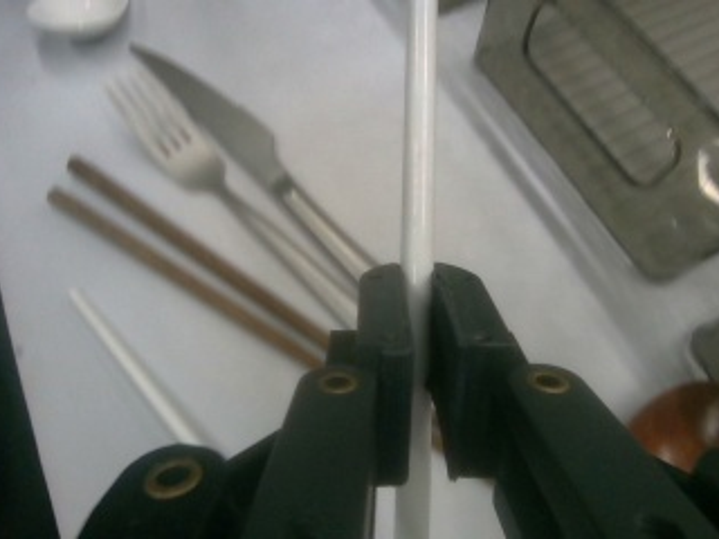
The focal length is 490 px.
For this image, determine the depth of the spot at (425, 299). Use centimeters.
8.4
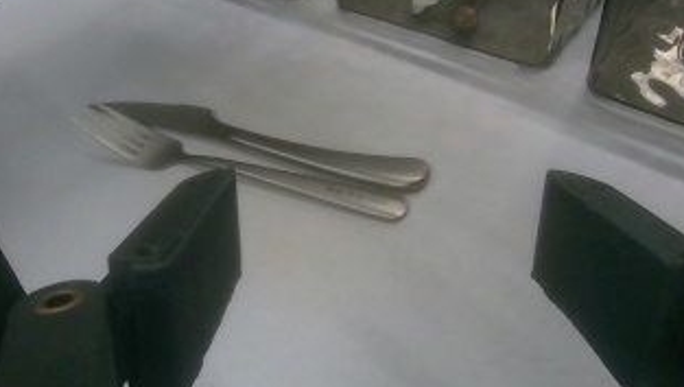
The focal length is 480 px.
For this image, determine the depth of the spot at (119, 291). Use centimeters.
6.8
